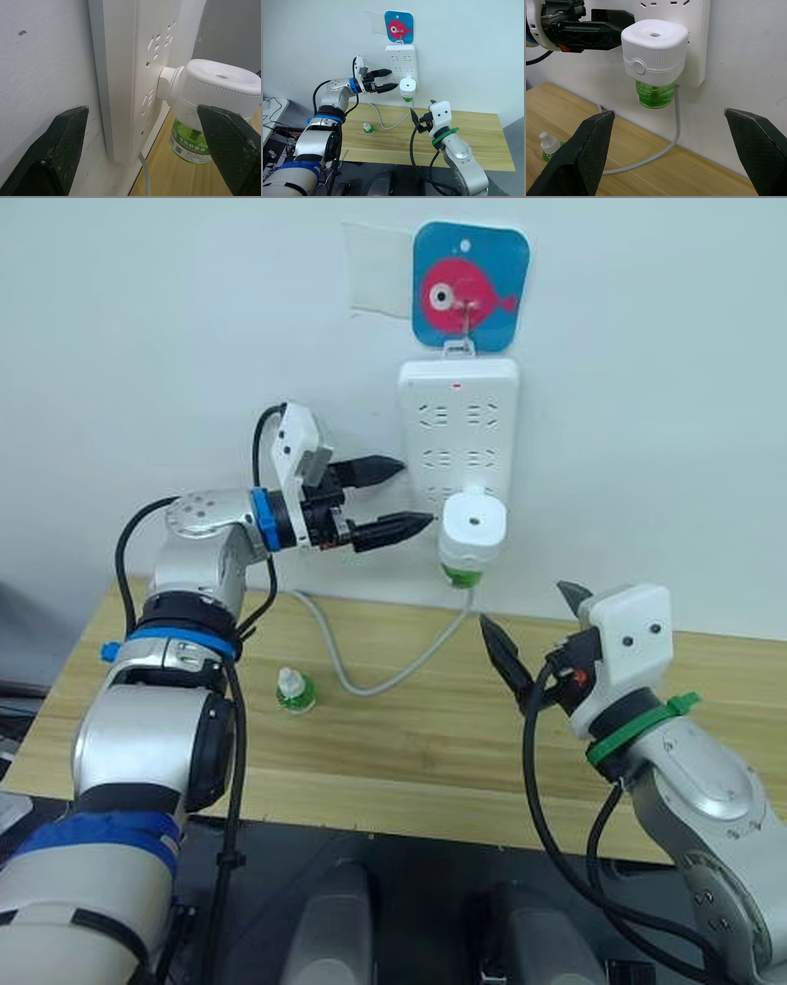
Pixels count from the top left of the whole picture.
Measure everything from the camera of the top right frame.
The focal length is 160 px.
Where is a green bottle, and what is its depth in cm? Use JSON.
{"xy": [655, 94], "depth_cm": 16.4}
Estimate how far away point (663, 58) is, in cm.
12.3
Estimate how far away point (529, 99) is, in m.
0.451
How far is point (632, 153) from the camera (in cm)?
31.6
